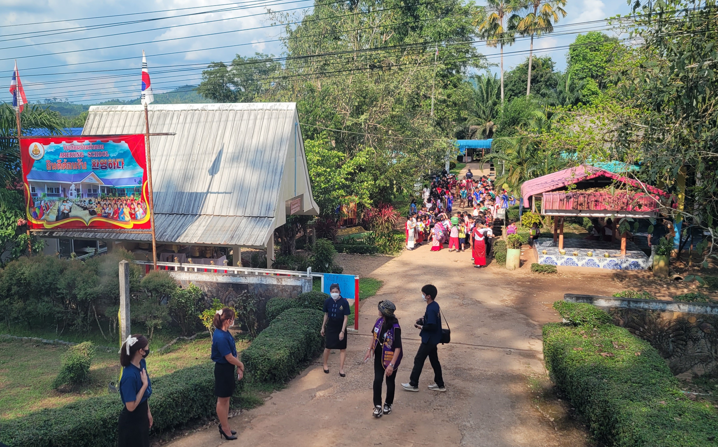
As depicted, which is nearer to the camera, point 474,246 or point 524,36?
point 474,246

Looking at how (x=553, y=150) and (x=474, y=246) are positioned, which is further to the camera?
(x=474, y=246)

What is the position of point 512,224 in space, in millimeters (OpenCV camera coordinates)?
(5891, 55, 20656)

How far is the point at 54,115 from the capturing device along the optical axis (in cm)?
1655

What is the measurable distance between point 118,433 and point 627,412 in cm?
539

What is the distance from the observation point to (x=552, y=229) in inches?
911

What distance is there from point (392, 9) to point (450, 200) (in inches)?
712

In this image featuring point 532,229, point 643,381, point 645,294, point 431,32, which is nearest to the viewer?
point 643,381

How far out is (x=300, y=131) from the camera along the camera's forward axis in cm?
1658

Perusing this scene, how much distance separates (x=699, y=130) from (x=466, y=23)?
3615cm

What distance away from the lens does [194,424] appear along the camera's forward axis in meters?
7.15

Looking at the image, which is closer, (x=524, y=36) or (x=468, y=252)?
(x=468, y=252)

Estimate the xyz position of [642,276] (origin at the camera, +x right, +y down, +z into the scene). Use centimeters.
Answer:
(889, 165, 1683)

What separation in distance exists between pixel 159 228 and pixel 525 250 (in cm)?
1300

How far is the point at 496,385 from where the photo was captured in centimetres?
867

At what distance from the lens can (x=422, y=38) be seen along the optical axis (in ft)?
143

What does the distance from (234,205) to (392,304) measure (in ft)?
28.3

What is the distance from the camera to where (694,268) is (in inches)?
683

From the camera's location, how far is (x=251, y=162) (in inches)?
595

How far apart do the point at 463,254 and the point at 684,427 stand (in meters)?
14.8

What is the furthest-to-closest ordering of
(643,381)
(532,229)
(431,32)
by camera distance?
(431,32) → (532,229) → (643,381)

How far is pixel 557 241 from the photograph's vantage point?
19969mm

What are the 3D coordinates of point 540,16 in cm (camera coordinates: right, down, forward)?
(1476, -1689, 4372)
